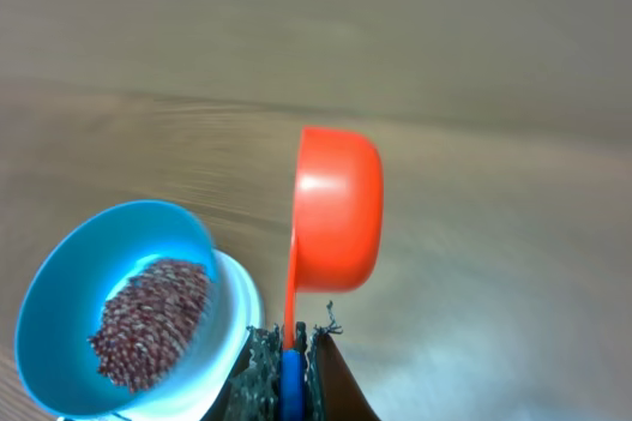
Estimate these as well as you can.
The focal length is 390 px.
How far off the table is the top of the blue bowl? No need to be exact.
10 centimetres
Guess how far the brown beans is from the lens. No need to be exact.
34 centimetres
